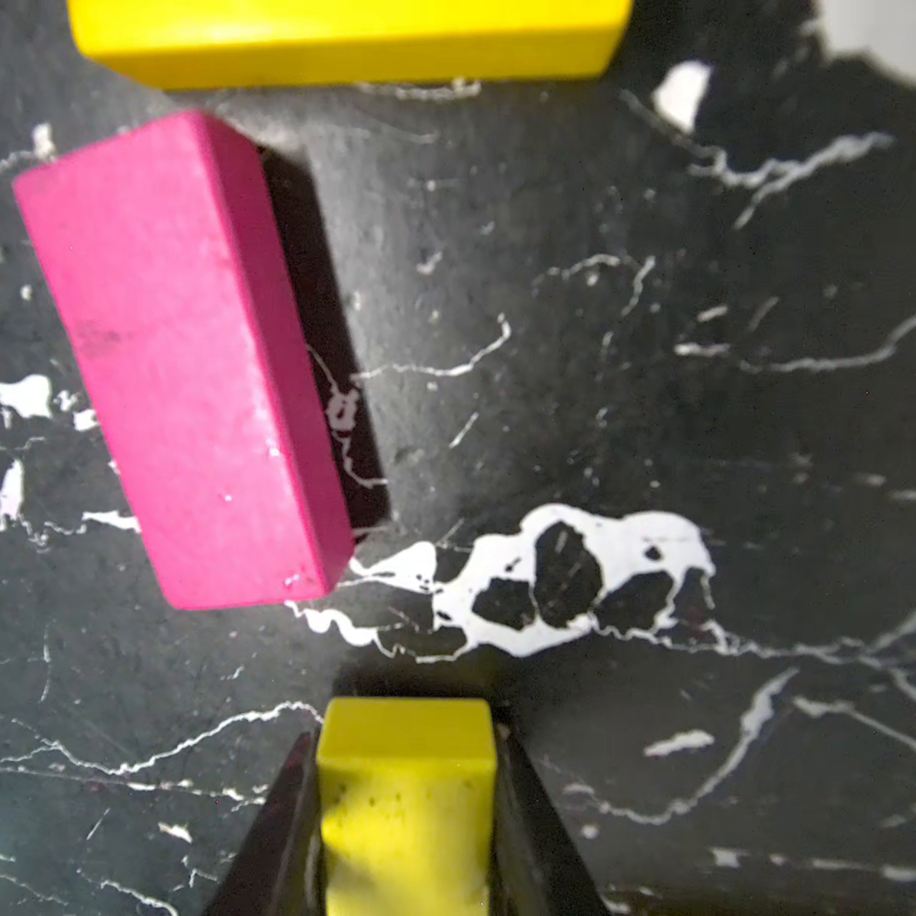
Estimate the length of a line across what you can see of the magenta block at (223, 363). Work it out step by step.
True size ≈ 3.0 cm
Opposite edges: (96, 411), (301, 335)
Size in the image = √((301 - 96)² + (411 - 335)²) = 219 px
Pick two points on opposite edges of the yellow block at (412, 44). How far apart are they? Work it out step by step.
True size ≈ 5.9 cm
Opposite edges: (78, 44), (617, 44)
Size in the image = 617 - 78 = 539 px
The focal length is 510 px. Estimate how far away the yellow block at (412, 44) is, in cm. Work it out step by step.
Distance = focal length · true size / size in the image = 510 · 5.9 / 539 = 5.6 cm
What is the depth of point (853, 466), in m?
0.069
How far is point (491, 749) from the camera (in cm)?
7.9
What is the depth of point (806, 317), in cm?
6.5
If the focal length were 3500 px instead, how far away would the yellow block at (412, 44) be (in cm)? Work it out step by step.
Distance = focal length · true size / size in the image = 3500 · 5.9 / 539 = 38.3 cm
